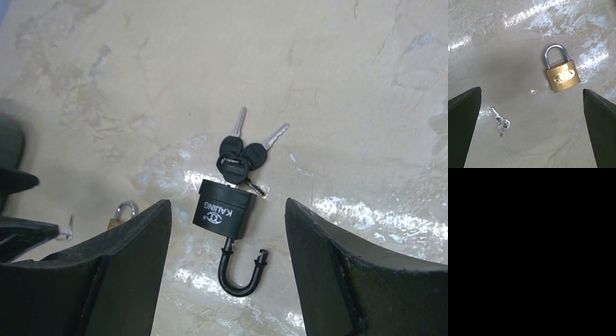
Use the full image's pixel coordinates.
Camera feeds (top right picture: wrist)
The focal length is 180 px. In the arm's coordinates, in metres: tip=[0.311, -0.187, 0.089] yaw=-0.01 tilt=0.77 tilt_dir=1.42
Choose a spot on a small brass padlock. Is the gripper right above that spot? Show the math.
Small brass padlock: pixel (561, 75)
Spot straight below the gripper: (525, 76)
Gap right in the picture ≈ 0.044 m
Gap up in the picture ≈ 0.001 m
Picture right, in the arm's axes = (cos(yaw), sin(yaw)) = (cos(-0.01), sin(-0.01)) = (1.000, -0.010)
Picture up, in the arm's axes = (-sin(yaw), cos(yaw)) = (0.010, 1.000)
Move = gap right · picture right + gap up · picture up = 0.044 · (1.000, -0.010) + 0.001 · (0.010, 1.000) = (0.044, 0.001) m
Target = tip + move = (0.311, -0.187) + (0.044, 0.001) = (0.355, -0.186) m
Length of the move = √(0.044² + 0.001²) = 0.044 m
Lined up (within 0.02 m)? 0.044 ≥ 0.02, so no
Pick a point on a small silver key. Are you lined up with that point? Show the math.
Small silver key: pixel (500, 123)
Spot straight below the gripper: (525, 76)
Gap right in the picture ≈ -0.030 m
Gap up in the picture ≈ -0.059 m
Picture right, in the arm's axes = (cos(yaw), sin(yaw)) = (cos(-0.01), sin(-0.01)) = (1.000, -0.010)
Picture up, in the arm's axes = (-sin(yaw), cos(yaw)) = (0.010, 1.000)
Move = gap right · picture right + gap up · picture up = -0.030 · (1.000, -0.010) + (-0.059) · (0.010, 1.000) = (-0.031, -0.059) m
Target = tip + move = (0.311, -0.187) + (-0.031, -0.059) = (0.280, -0.246) m
Length of the move = √((-0.031)² + (-0.059)²) = 0.067 m
Lined up (within 0.02 m)? 0.067 ≥ 0.02, so no
